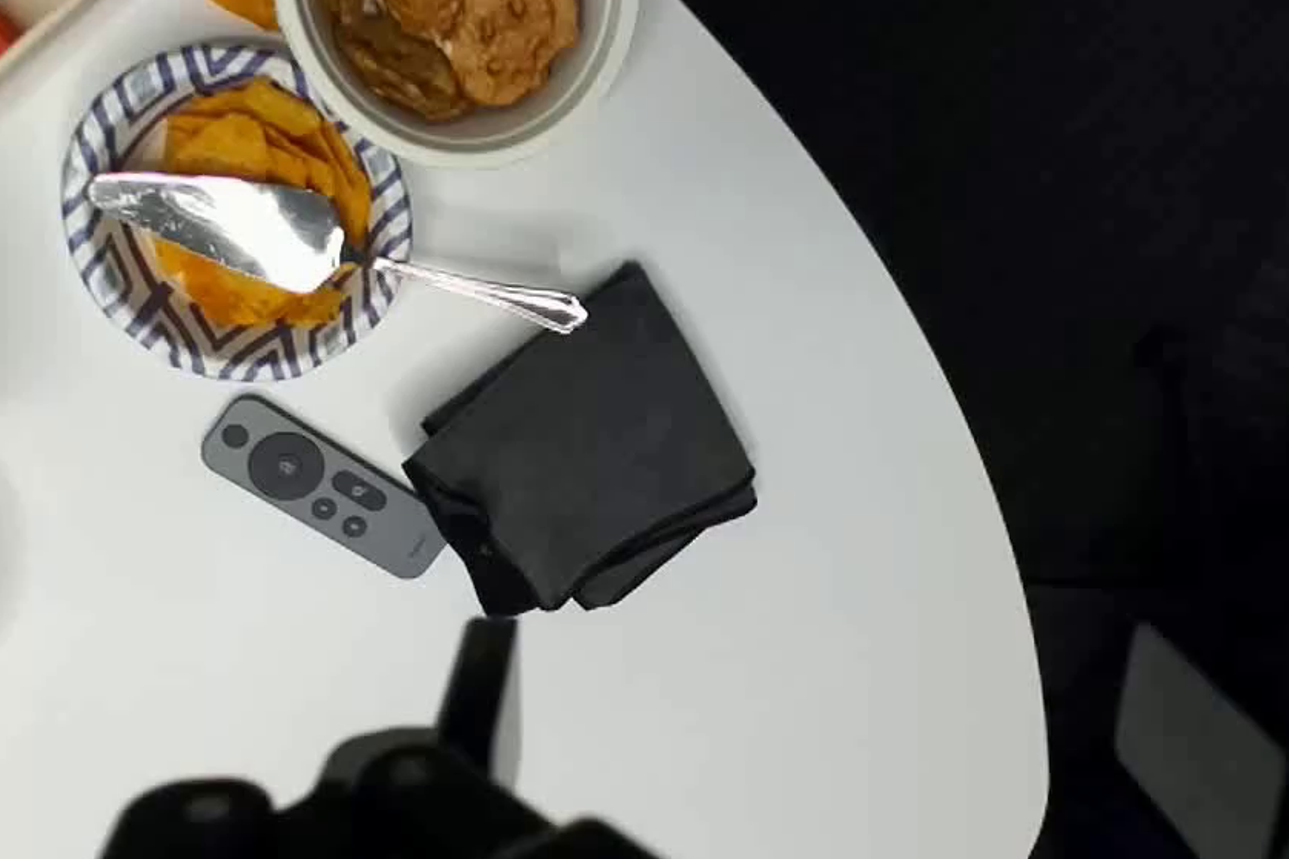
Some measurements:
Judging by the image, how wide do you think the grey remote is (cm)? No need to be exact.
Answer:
5 centimetres.
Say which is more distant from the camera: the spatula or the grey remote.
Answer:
The grey remote.
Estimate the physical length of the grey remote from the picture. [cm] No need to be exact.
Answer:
14 centimetres.
